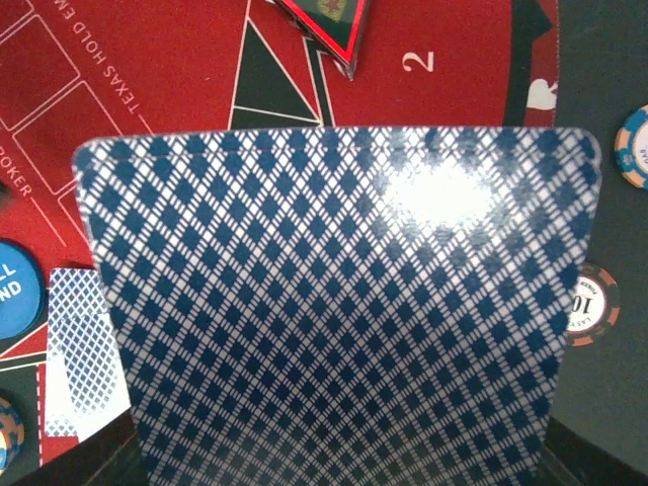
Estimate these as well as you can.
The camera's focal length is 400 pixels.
Q1. please estimate depth for the surface at x=408, y=423
A1. 2.2 inches

Q2. Please determine how far apart the surface at x=16, y=253 and the surface at x=596, y=36 are.
A2. 11.3 inches

Q3. How far is the surface at x=122, y=29 from the surface at x=398, y=423?
A3. 8.0 inches

Q4. Which is the more distant of the surface at x=495, y=186 and the surface at x=390, y=64?
A4. the surface at x=390, y=64

